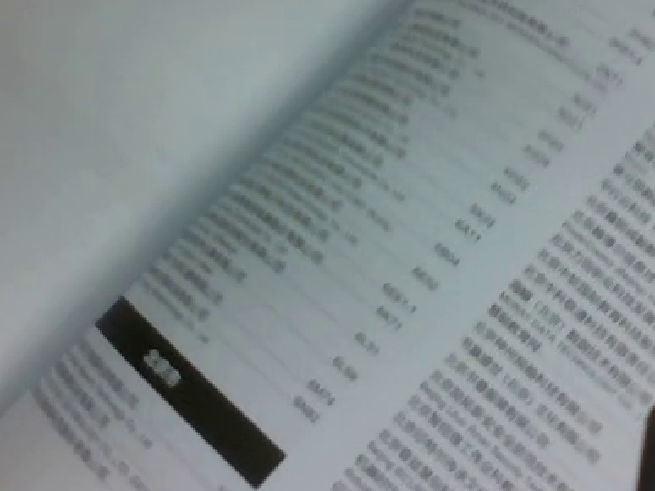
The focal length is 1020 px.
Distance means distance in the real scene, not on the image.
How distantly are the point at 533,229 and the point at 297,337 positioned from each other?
0.072 m

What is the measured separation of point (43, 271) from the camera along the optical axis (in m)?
0.310

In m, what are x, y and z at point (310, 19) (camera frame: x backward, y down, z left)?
(-0.327, -0.073, 0.005)

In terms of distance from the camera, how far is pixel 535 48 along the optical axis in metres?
0.301

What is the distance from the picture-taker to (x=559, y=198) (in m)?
0.286

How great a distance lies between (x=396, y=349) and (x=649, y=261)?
0.071m

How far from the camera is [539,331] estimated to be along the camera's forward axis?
275mm

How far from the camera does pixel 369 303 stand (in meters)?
0.284

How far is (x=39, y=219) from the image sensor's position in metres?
0.315

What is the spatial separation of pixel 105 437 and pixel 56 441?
1.4cm

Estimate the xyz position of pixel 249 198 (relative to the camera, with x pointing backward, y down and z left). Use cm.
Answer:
(-30.2, -1.4, 2.3)

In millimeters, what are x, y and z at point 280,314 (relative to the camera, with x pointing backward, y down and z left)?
(-286, 19, 13)

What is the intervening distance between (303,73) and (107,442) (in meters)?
0.125

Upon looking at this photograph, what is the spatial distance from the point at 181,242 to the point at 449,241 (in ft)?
0.257

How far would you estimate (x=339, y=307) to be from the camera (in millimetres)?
284

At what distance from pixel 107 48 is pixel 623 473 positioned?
20.2 centimetres

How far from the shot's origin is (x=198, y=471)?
27.6cm

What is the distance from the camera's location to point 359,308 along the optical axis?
283mm
